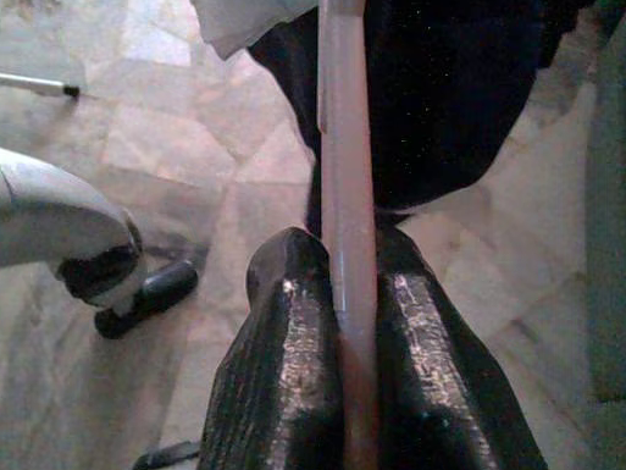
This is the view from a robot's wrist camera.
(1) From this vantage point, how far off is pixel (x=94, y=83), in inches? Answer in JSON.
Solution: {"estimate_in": 39}
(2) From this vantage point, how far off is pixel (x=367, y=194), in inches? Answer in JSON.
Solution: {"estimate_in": 3}
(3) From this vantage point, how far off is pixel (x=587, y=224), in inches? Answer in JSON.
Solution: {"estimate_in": 33}
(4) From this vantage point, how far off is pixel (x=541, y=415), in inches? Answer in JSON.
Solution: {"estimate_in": 31}
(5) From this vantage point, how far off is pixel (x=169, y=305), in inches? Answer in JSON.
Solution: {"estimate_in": 32}
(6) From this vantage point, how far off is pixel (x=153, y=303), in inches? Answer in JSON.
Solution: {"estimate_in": 31}
